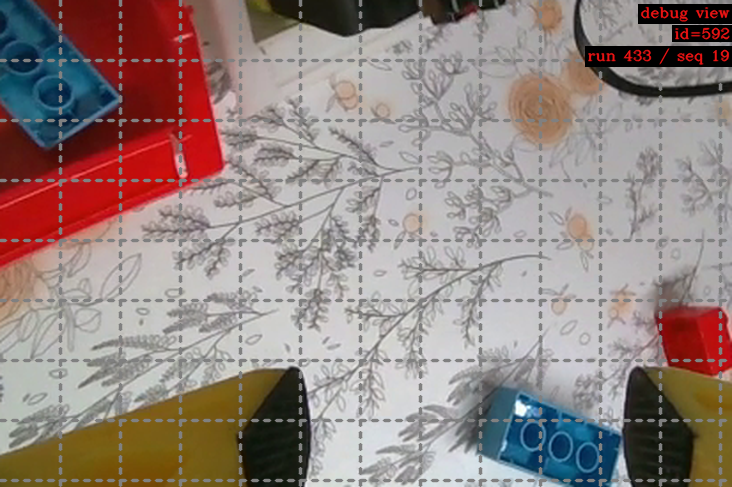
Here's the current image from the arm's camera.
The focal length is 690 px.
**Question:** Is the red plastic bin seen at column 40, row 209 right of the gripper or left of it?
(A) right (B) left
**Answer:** B

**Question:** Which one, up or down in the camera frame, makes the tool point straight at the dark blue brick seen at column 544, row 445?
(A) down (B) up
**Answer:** A

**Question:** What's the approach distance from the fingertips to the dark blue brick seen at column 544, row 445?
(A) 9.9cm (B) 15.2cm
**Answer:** B

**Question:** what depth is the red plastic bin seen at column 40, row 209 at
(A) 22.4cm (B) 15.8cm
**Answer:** A

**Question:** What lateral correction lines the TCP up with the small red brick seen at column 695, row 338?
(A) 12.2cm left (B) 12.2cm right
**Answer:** B

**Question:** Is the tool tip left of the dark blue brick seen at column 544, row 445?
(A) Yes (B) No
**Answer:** A

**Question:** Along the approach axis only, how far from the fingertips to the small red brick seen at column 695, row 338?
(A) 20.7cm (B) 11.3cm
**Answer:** A

